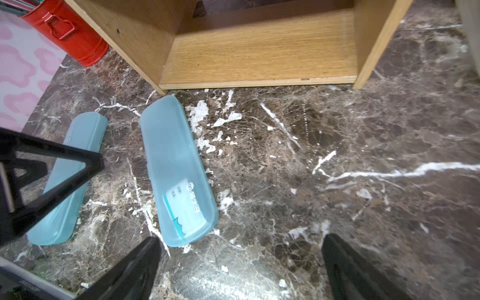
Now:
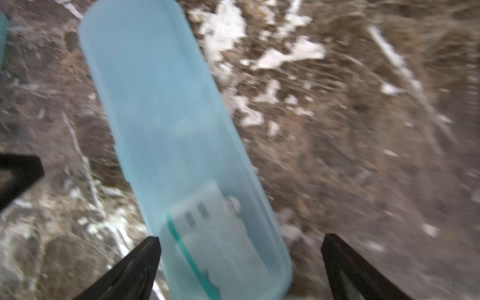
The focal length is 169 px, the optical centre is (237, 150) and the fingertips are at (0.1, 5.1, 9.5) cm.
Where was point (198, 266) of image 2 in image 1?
[174, 215]
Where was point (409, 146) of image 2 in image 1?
[280, 152]
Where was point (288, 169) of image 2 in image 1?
[226, 170]
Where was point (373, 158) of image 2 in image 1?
[265, 160]
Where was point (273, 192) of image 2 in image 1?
[220, 182]
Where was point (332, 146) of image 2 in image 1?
[246, 156]
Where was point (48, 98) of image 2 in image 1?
[121, 152]
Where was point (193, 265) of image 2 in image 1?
[172, 215]
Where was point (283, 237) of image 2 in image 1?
[224, 203]
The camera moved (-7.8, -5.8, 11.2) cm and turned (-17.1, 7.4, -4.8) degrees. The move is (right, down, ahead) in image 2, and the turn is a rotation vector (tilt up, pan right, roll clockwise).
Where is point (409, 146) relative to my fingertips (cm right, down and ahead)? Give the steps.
In image 1: (280, 152)
Lens distortion: small
Without the rotation = (280, 152) rotated by (17.1, -7.4, 4.8) degrees = (260, 104)
Shift in x = 260 - 409 = -149 px
Pixels from centre = 260 - 237 = 23 px
Depth = (focal length · move right - pixels from centre · move ahead) / shift = (169 · (-7.8) - 23 · 11.2) / (-149) = (-1318.2 - 257.6) / (-149) = -1575.8 / (-149) = 10.6 cm
Right of the camera = (x - centre x) · depth / focal length = (409 - 237) · 10.6 / 169 = 10.8 cm
Down from the camera = (y - centre y) · depth / focal length = (146 - 150) · 10.6 / 169 = -0.3 cm
Offset = (right, down, depth) - fingertips = (10.8, -0.3, 10.6) - (0.1, 5.1, 9.5) = (10.7, -5.4, 1.1) cm
Between the fingers? no
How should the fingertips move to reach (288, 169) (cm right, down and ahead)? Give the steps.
In image 1: (226, 170)
Lens distortion: small
Without the rotation = (226, 170) rotated by (17.1, -7.4, 4.8) degrees = (204, 117)
Shift in x = 204 - 288 = -84 px
Pixels from centre = 204 - 237 = -33 px
Depth = (focal length · move right - pixels from centre · move ahead) / shift = (169 · (-7.8) - (-33) · 11.2) / (-84) = (-1318.2 - (-369.6)) / (-84) = -948.6 / (-84) = 11.3 cm
Right of the camera = (x - centre x) · depth / focal length = (288 - 237) · 11.3 / 169 = 3.4 cm
Down from the camera = (y - centre y) · depth / focal length = (169 - 150) · 11.3 / 169 = 1.3 cm
Offset = (right, down, depth) - fingertips = (3.4, 1.3, 11.3) - (0.1, 5.1, 9.5) = (3.3, -3.8, 1.8) cm
Between the fingers? no
